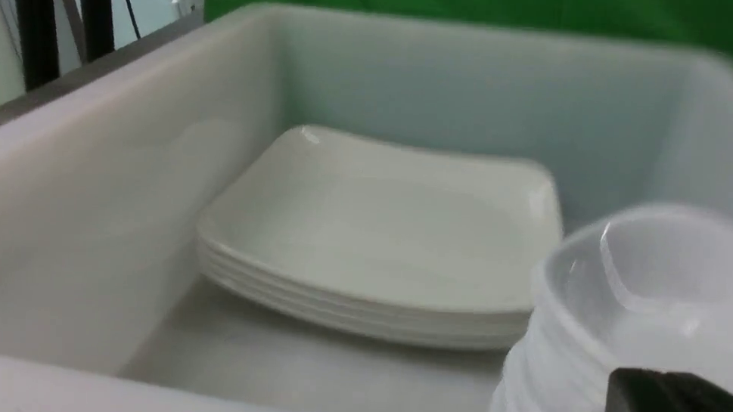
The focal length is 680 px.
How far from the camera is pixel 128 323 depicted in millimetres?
395

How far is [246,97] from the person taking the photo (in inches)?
21.12

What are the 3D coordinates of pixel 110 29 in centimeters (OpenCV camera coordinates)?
(-44.7, -30.7, 124.2)

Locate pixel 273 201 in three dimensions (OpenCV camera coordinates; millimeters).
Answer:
(-68, -3, 509)

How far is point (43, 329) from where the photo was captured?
327 millimetres

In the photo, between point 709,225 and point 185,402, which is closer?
point 185,402

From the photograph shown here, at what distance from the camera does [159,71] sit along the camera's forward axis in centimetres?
41.7

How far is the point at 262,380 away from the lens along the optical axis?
38.1cm

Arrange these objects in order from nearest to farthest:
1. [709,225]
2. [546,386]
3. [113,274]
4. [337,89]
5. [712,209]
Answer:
[546,386] < [709,225] < [113,274] < [712,209] < [337,89]

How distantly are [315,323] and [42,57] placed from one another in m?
0.761

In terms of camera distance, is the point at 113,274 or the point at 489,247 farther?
the point at 489,247

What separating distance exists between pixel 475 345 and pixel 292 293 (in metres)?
0.110

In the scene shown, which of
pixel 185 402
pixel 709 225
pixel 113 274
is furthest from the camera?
pixel 113 274

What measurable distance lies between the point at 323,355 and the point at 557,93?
0.311 metres

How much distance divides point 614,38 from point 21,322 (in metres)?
0.517

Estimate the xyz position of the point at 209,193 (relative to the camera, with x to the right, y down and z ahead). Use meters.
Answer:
(-0.109, -0.009, 0.484)

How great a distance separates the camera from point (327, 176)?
0.551 meters

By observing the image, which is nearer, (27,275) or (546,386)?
(546,386)

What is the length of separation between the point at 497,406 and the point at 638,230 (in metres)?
0.092

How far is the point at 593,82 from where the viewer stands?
1.856 ft

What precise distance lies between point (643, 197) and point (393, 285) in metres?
0.266

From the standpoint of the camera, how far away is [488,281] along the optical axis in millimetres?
455

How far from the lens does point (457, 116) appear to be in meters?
0.593
